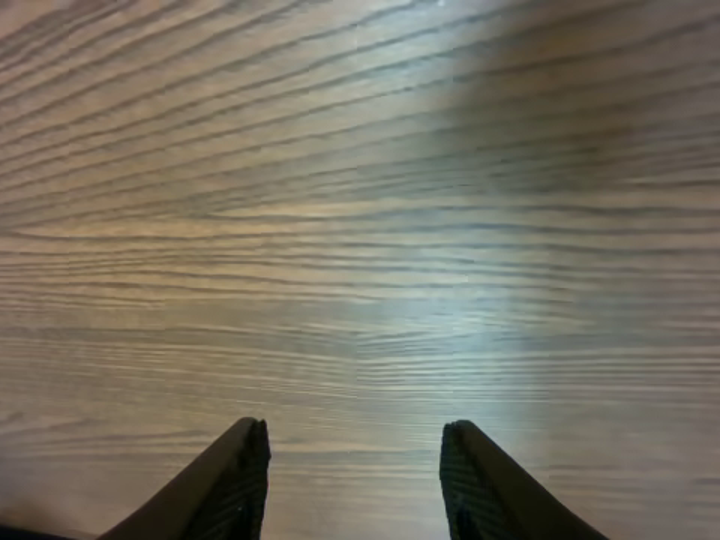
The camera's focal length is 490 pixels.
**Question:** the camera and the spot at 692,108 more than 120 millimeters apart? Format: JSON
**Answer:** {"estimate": true}

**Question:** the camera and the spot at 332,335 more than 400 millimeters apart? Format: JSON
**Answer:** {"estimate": false}

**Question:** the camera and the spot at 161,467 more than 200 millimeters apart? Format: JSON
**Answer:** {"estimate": true}

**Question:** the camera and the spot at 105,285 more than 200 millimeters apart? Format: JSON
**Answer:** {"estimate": true}

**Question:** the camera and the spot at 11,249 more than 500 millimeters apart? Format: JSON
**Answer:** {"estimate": false}

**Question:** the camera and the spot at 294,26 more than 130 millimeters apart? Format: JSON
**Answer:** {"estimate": true}

